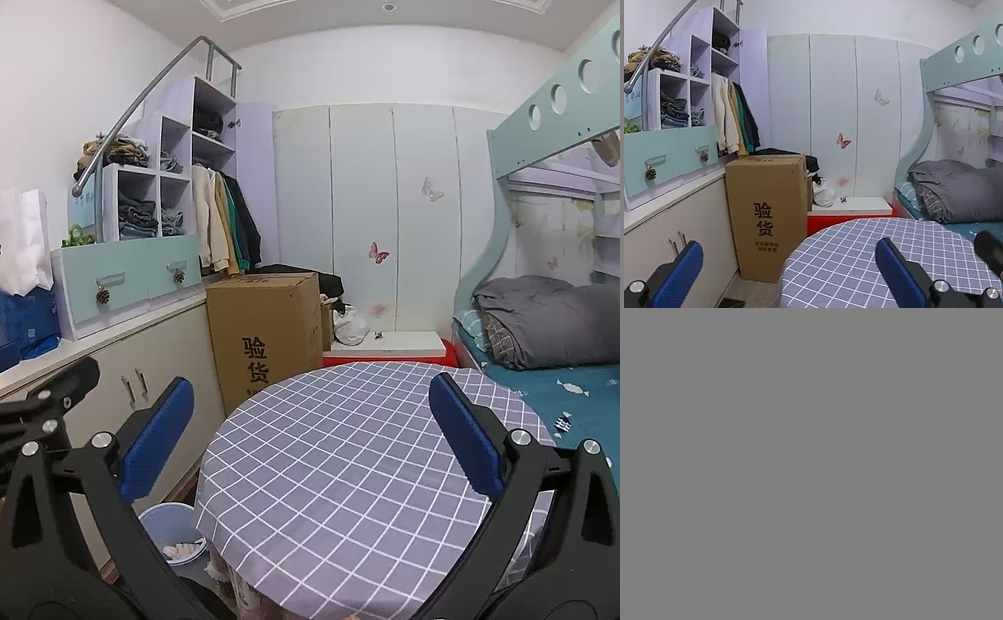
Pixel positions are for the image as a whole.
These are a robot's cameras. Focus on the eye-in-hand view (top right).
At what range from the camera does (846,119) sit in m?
1.782

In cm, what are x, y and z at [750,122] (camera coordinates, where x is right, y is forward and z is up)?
(-45.6, 149.6, 23.3)

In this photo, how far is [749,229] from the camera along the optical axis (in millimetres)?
1184

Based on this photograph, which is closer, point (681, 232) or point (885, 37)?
point (681, 232)

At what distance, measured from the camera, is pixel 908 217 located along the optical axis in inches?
56.80

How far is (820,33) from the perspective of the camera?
5.552 feet

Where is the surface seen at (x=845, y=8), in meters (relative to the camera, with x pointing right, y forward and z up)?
(0.338, 1.648, 1.378)

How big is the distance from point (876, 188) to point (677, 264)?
190.4cm

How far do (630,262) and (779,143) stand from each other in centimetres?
149.8

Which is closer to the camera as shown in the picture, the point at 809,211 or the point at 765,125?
the point at 809,211

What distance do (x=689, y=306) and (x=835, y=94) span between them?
1.797 metres

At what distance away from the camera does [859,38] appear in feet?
5.512

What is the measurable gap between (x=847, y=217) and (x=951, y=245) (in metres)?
1.091

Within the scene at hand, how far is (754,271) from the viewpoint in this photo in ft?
4.019

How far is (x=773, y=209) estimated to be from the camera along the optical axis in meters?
1.157

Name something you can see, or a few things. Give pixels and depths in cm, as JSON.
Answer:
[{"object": "checked tablecloth", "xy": [855, 282], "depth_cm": 38.5}, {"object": "cupboards", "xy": [631, 261], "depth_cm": 41.9}, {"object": "tall cardboard box", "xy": [767, 213], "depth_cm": 116.3}, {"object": "grey duvet", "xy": [959, 193], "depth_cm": 115.6}]

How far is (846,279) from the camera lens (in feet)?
1.304

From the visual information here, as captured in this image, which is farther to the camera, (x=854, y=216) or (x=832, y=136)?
(x=832, y=136)
